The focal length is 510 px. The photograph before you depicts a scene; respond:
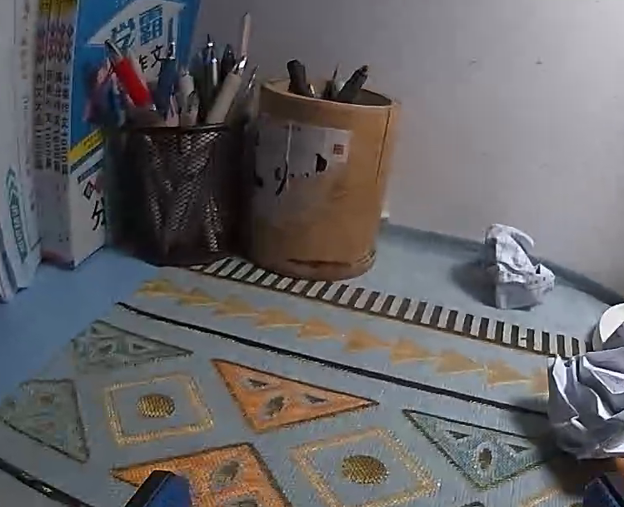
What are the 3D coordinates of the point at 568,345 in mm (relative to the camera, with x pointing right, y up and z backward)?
(165, -56, -297)

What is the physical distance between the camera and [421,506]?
18.2cm

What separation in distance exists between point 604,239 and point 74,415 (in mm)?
377

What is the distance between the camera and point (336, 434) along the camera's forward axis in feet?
0.715

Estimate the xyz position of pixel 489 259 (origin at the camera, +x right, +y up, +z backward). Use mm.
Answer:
(121, -2, -336)

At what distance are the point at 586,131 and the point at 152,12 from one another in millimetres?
326

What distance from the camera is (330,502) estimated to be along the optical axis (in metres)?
0.182

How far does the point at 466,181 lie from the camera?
0.379 metres

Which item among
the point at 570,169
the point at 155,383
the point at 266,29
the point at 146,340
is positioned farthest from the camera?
the point at 266,29

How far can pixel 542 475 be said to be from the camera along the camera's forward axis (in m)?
0.197

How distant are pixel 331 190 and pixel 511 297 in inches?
5.53

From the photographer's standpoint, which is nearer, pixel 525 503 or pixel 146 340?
pixel 525 503

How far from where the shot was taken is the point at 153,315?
11.56 inches

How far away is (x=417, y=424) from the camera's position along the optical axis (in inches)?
8.90

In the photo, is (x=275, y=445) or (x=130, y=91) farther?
(x=130, y=91)

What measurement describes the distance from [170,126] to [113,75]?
0.058 metres

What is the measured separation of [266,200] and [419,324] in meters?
0.128

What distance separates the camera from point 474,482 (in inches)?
7.66

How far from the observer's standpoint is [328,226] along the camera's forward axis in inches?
12.95

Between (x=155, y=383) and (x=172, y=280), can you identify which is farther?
(x=172, y=280)

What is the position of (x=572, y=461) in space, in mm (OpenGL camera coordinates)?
(123, -97, -206)

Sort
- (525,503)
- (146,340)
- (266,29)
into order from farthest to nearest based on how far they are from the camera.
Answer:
(266,29) > (146,340) > (525,503)

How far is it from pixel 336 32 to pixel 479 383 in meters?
0.274
